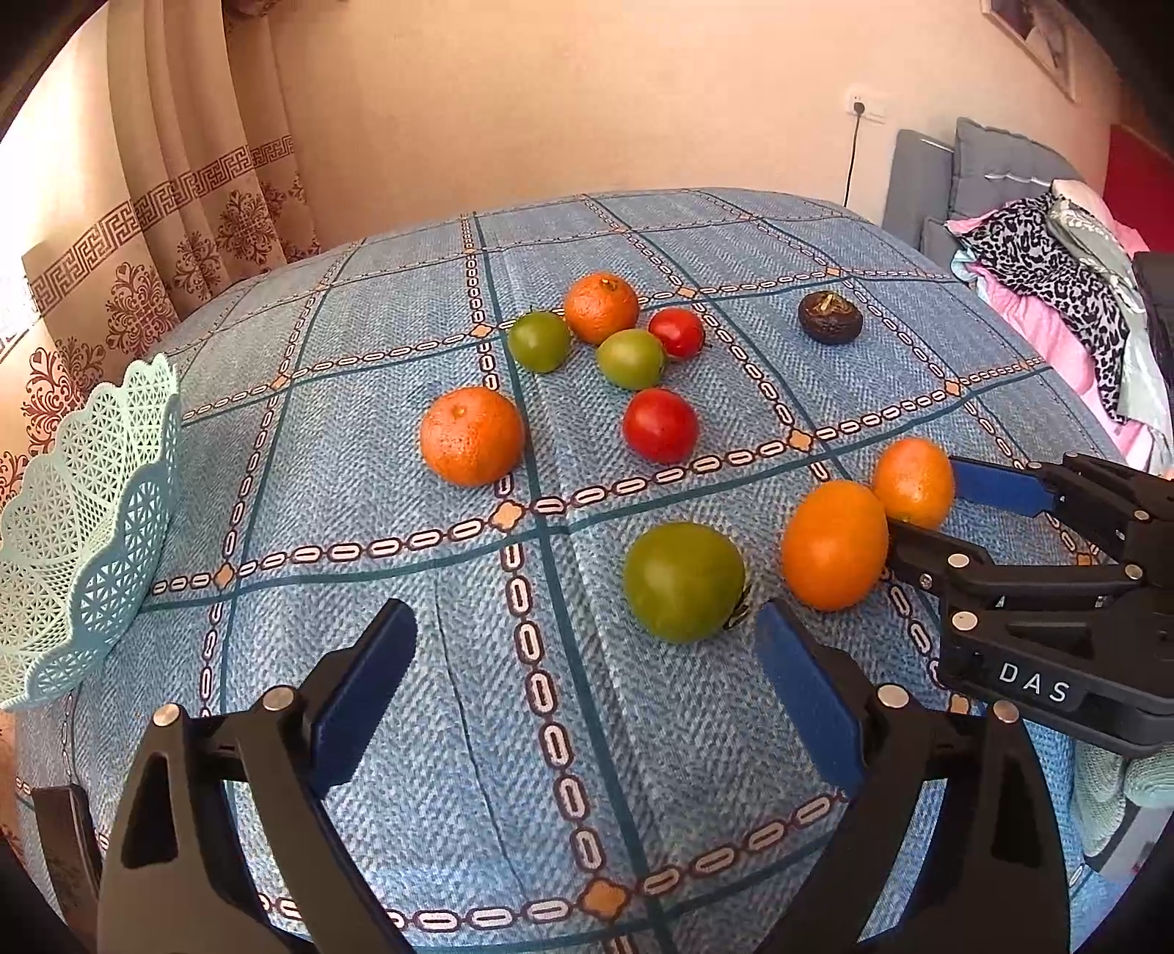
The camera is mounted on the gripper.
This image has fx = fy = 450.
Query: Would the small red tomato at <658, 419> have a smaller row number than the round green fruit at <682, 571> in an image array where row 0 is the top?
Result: yes
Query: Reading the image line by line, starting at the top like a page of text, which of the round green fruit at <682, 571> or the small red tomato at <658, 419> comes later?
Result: the round green fruit
